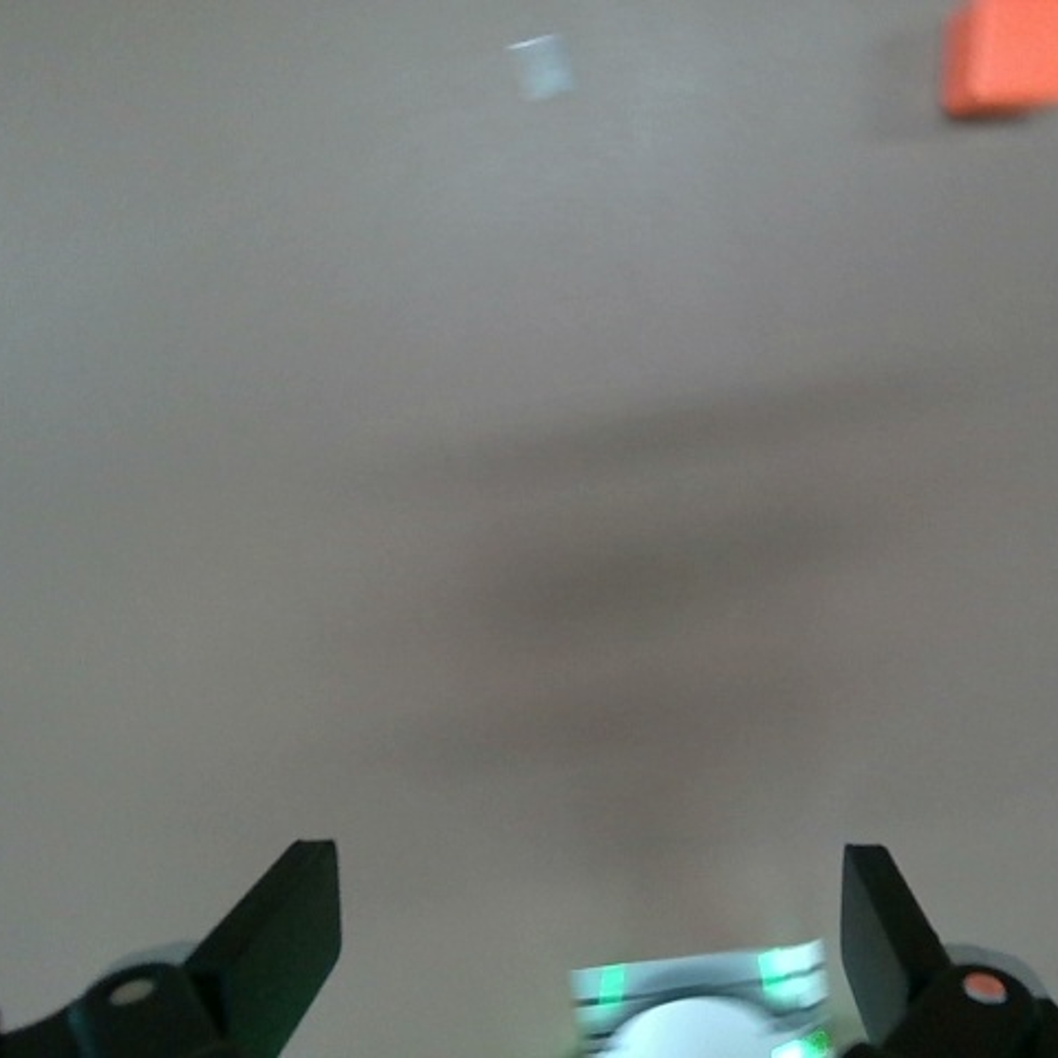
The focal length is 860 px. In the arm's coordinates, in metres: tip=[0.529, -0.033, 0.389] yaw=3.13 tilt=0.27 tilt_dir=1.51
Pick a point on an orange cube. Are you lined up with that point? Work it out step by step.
Orange cube: pixel (1010, 58)
Spot straight below the gripper: (639, 415)
Gap right in the image ≈ 0.191 m
Gap up in the image ≈ 0.189 m
Image right, in the arm's axes = (cos(yaw), sin(yaw)) = (cos(3.13), sin(3.13)) = (-1.000, 0.012)
Image up, in the arm's axes = (-sin(yaw), cos(yaw)) = (-0.012, -1.000)
Move = gap right * image right + gap up * image up = 0.191 * (-1.000, 0.012) + 0.189 * (-0.012, -1.000) = (-0.193, -0.187) m
Goal = tip + move = (0.529, -0.033) + (-0.193, -0.187) = (0.336, -0.220) m
Length of the move = sqrt((-0.193)^2 + (-0.187)^2) = 0.269 m
Lined up (within 0.02 m)? 0.269 >= 0.02, so no
